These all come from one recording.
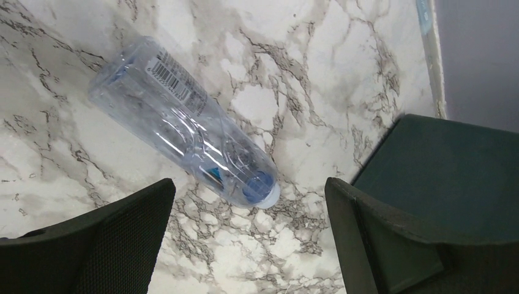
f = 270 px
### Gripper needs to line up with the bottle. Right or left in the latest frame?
Left.

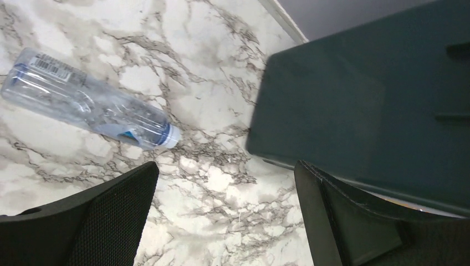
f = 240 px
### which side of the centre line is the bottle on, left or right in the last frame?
Left.

